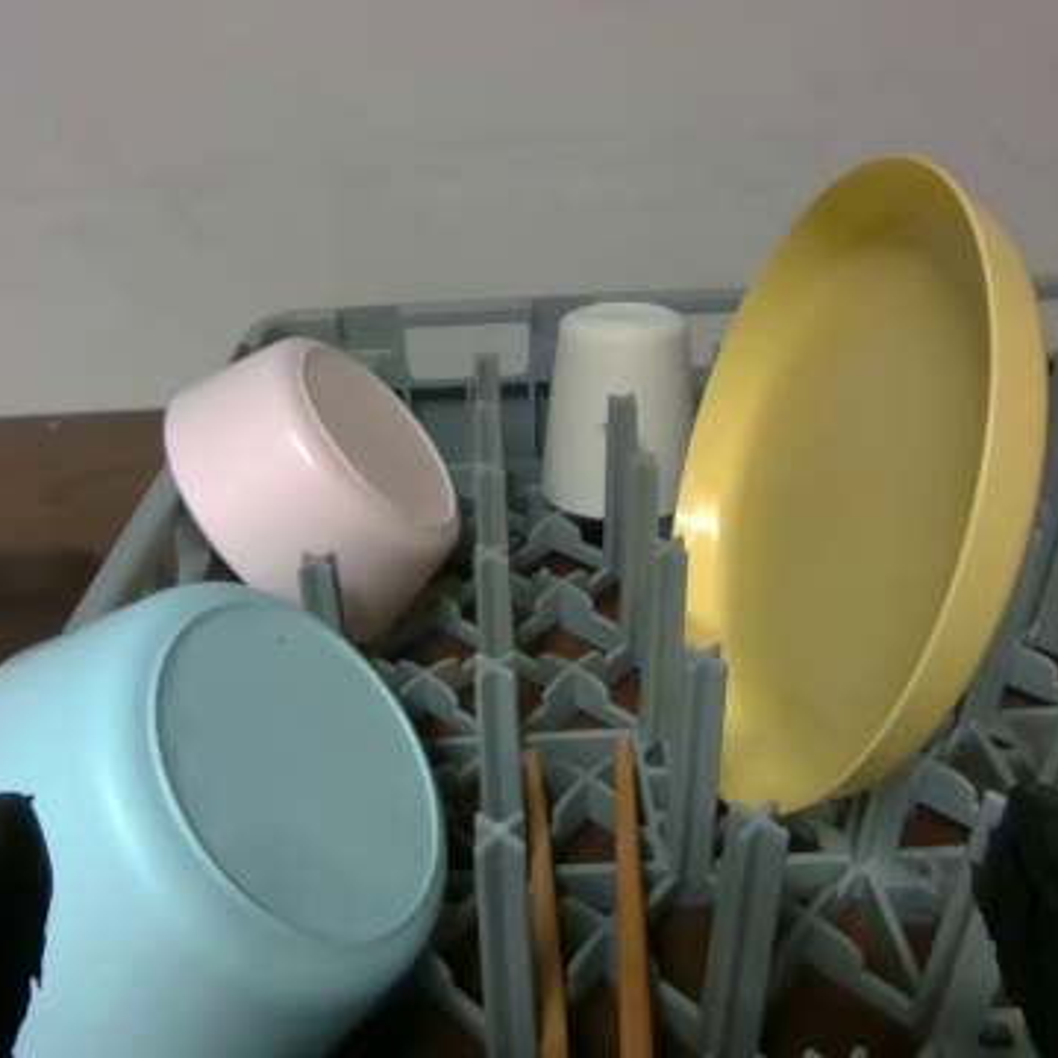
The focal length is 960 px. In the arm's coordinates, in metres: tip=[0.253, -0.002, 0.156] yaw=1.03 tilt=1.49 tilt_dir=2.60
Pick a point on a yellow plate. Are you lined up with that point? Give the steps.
Yellow plate: pixel (859, 483)
Where the gripper would land if lowered straight down: below the image
Gap right in the image ≈ 0.106 m
Gap up in the image ≈ 0.195 m
Image right, in the arm's axes = (cos(yaw), sin(yaw)) = (cos(1.03), sin(1.03)) = (0.515, 0.857)
Image up, in the arm's axes = (-sin(yaw), cos(yaw)) = (-0.857, 0.515)
Move = gap right * image right + gap up * image up = 0.106 * (0.515, 0.857) + 0.195 * (-0.857, 0.515) = (-0.113, 0.191) m
New position = tip + move = (0.253, -0.002) + (-0.113, 0.191) = (0.140, 0.189) m
Distance to move = sqrt((-0.113)^2 + 0.191^2) = 0.222 m
Lined up (within 0.02 m)? 0.222 >= 0.02, so no
